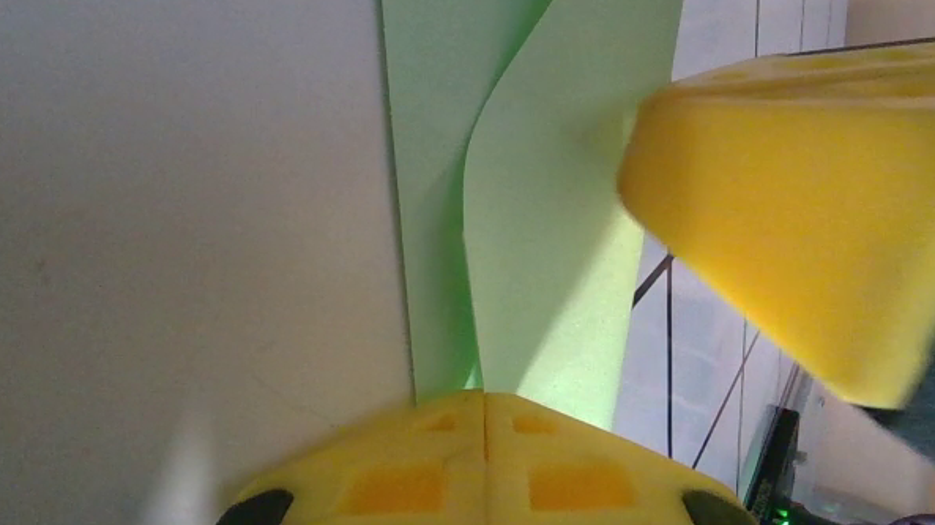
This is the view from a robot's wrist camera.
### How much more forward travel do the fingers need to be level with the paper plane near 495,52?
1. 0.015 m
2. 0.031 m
2

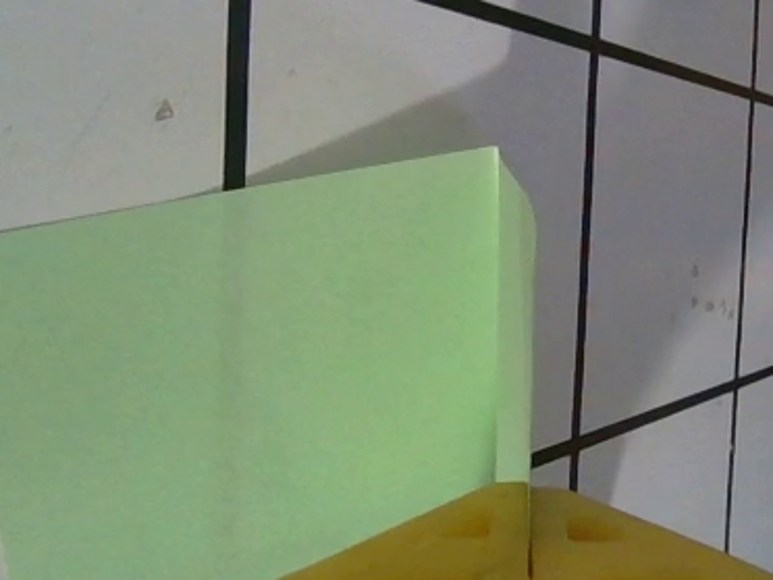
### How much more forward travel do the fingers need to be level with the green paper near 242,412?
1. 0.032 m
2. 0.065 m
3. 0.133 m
1

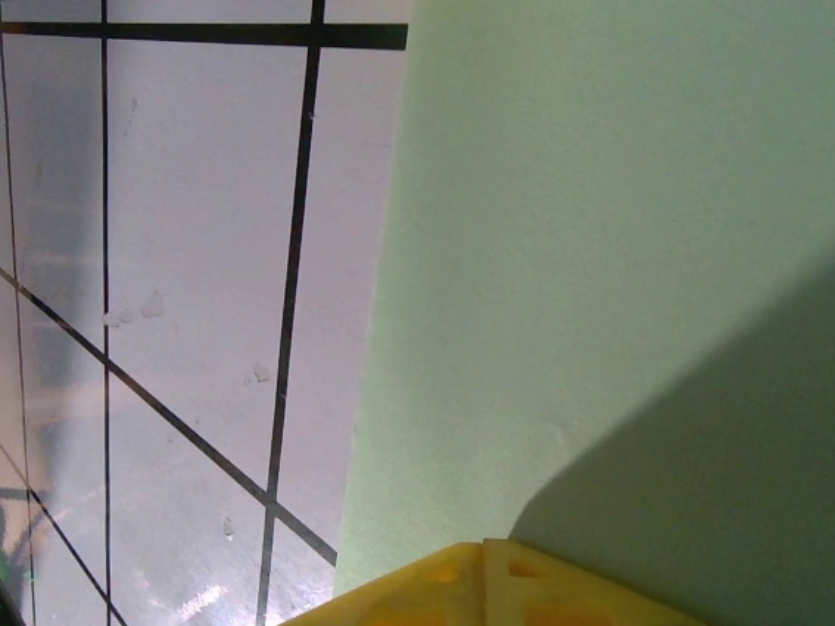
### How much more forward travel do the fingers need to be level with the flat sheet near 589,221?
0.008 m.

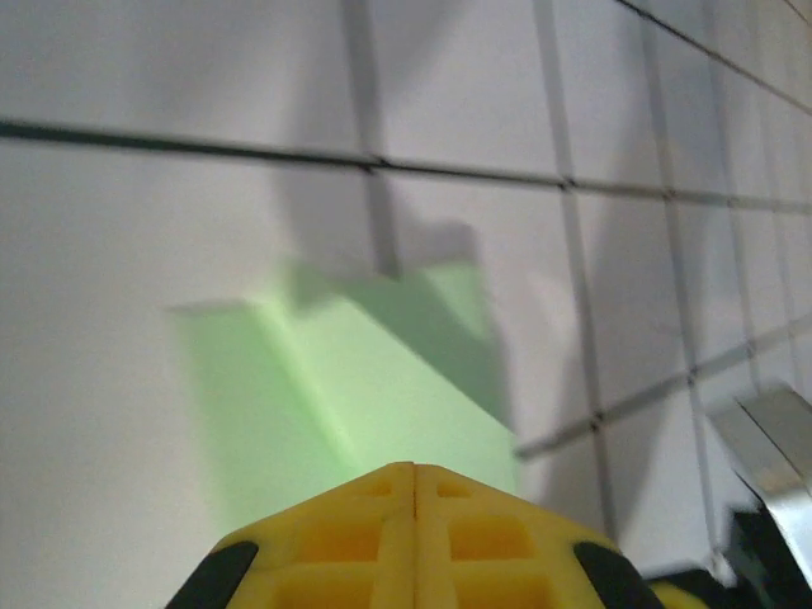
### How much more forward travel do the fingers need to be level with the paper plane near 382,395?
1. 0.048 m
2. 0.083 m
1

